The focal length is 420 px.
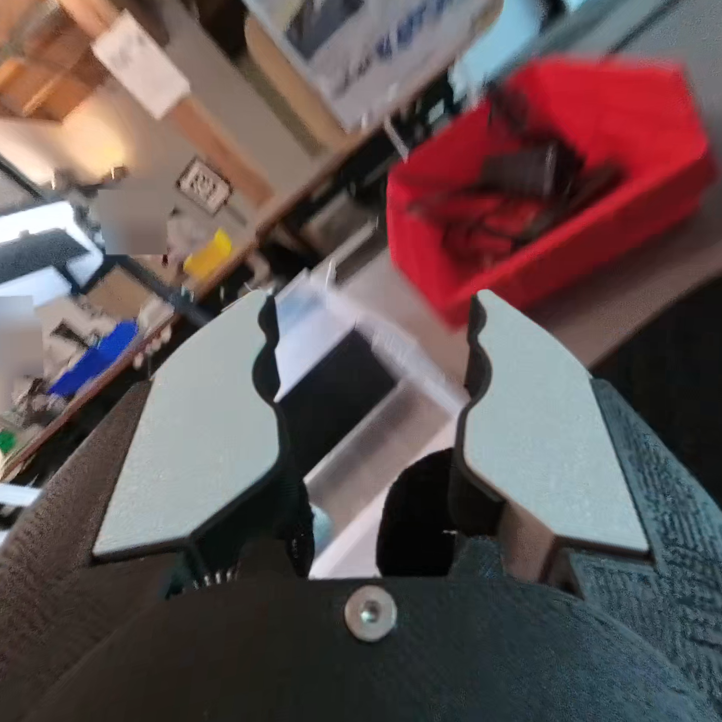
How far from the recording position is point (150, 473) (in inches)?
2.90

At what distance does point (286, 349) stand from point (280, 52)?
0.475 metres

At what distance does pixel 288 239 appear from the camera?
227.1 centimetres

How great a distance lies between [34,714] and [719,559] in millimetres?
84

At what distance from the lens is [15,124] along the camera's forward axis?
4.799 m

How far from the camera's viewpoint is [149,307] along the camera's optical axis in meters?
2.047

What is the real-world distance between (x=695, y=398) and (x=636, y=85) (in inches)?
9.41

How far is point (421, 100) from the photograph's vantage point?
1.690 metres

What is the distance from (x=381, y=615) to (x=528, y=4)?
5.756 m

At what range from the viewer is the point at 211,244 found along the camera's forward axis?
6.512 ft

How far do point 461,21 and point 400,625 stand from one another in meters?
0.739

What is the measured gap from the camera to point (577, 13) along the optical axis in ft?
11.850

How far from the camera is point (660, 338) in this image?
221mm

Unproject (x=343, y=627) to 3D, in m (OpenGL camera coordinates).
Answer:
(-0.002, -0.030, -0.052)

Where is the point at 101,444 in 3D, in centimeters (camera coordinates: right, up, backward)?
(-4.7, -1.4, -7.9)

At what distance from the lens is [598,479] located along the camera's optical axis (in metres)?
0.070

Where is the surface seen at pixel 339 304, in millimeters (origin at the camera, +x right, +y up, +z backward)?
(-19, 53, -372)
